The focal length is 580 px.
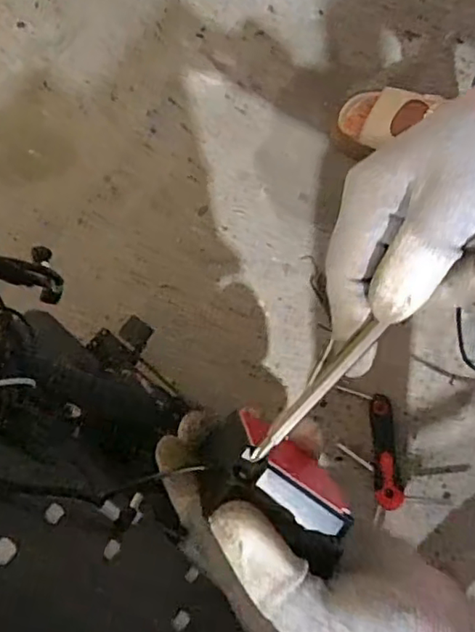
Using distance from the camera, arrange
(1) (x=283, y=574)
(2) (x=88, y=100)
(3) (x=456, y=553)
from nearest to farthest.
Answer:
(1) (x=283, y=574), (3) (x=456, y=553), (2) (x=88, y=100)

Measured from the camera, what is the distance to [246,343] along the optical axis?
0.77 meters

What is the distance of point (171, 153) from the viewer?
79.2cm

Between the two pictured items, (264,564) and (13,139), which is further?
(13,139)

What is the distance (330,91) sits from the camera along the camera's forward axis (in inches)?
31.68

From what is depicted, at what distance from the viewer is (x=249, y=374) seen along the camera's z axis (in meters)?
0.76

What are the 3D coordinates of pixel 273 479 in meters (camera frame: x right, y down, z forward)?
(0.014, 0.062, 0.239)

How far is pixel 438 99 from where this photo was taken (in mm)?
708

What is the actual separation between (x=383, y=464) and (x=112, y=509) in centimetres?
43.7

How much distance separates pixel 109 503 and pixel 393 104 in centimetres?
59.9

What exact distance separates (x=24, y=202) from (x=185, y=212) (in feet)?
0.74

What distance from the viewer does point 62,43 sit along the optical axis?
0.81 metres

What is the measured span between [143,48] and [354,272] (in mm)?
712

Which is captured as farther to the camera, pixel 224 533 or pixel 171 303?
pixel 171 303

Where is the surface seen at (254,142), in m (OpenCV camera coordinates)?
(0.024, -0.248, 0.791)

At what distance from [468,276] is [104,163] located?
66.7 cm

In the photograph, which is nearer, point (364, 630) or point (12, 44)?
point (364, 630)

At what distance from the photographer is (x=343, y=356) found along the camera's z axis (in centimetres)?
23.7

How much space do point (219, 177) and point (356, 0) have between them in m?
0.34

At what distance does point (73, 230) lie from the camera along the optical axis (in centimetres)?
78.7

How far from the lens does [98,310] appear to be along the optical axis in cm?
76.2

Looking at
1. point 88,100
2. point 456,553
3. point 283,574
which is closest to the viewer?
point 283,574

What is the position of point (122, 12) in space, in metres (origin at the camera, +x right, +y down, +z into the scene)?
(-0.174, -0.457, 0.811)
